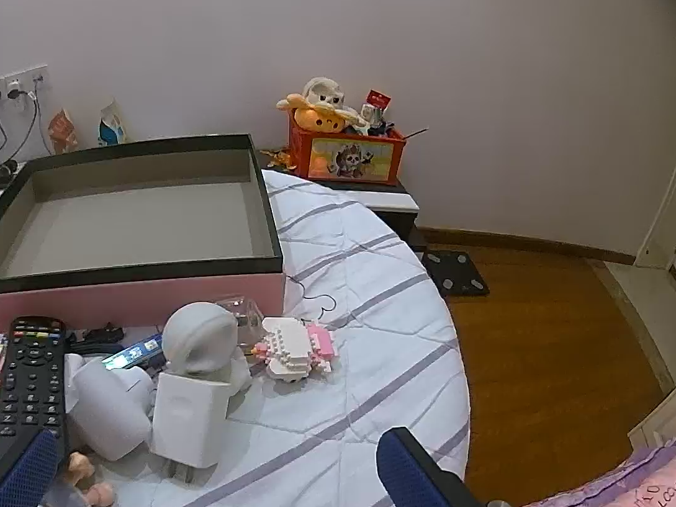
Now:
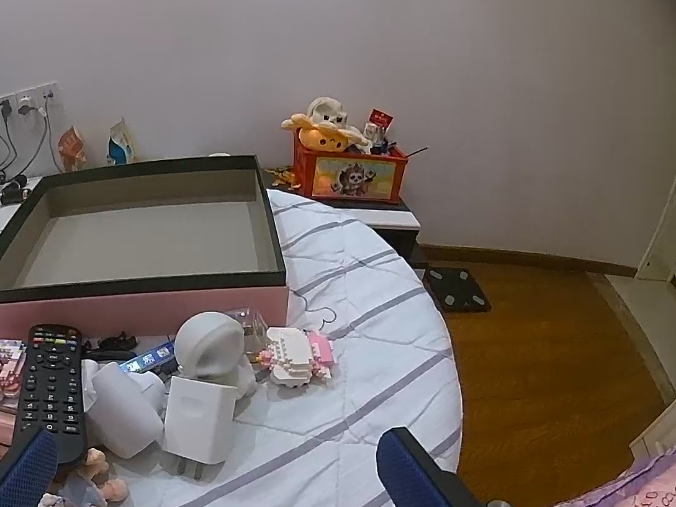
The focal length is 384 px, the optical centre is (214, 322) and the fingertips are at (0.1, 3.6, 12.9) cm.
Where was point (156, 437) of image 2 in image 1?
[144, 438]
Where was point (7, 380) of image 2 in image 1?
out of view
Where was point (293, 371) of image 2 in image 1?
[291, 365]
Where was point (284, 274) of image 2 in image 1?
[281, 260]
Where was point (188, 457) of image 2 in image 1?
[178, 461]
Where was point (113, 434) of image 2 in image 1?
[97, 436]
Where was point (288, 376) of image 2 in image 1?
[286, 371]
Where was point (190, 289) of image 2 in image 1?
[181, 276]
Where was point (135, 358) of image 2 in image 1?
[122, 352]
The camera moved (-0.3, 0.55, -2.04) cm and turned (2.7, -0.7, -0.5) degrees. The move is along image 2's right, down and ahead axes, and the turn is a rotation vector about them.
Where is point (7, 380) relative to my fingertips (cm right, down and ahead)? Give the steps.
Match in image 1: out of view, so can't triangulate
Estimated depth: about 27.0 cm
Right of the camera: about -16.4 cm
Down from the camera: about 4.6 cm
From the fingertips = (right, down, depth) - fingertips = (-16.4, 4.6, 27.0) - (0.1, 3.6, 12.9) = (-16.5, 1.0, 14.1) cm
Between the fingers? no
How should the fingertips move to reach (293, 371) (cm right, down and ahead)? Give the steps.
Match in image 1: (291, 365)
Lens distortion: small
Corrected for the turn = (291, 365) rotated by (-2.7, 0.7, 0.5) degrees = (296, 384)
Disparity in y = 384 - 371 = 13 px
Pixels from centre = 384 - 322 = 62 px
Depth = (focal length * move down - pixels from centre * move ahead) / disparity = (384 * 0.55 - 62 * (-2.04)) / 13 = (211.2 - (-126.48)) / 13 = 337.68 / 13 = 26.0 cm
Right of the camera: about 5.5 cm
Down from the camera: about 3.3 cm
From the fingertips = (right, down, depth) - fingertips = (5.5, 3.3, 26.0) - (0.1, 3.6, 12.9) = (5.4, -0.3, 13.1) cm
Between the fingers? no
